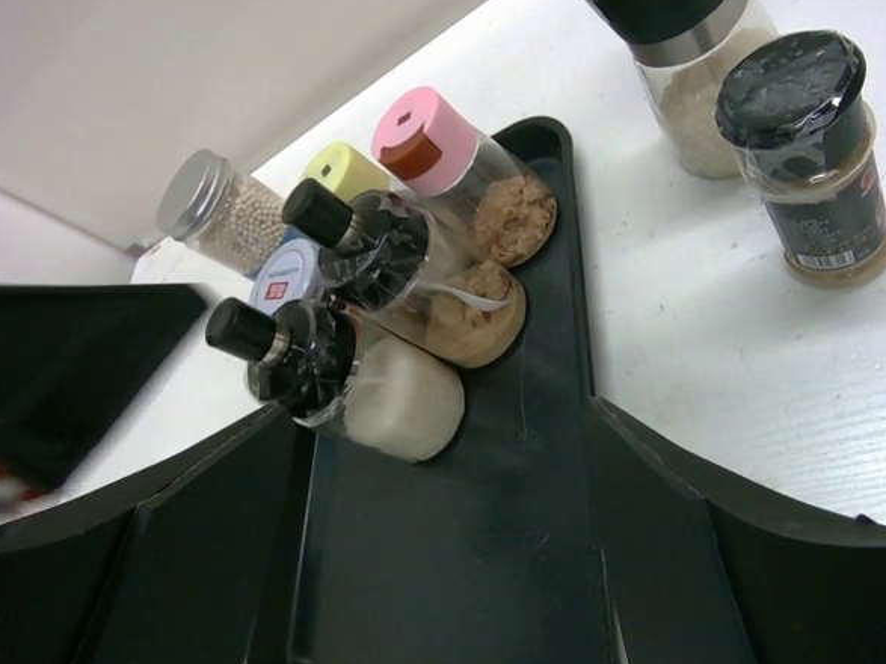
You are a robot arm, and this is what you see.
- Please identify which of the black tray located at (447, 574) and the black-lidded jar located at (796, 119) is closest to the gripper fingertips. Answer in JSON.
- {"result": "black-lidded jar"}
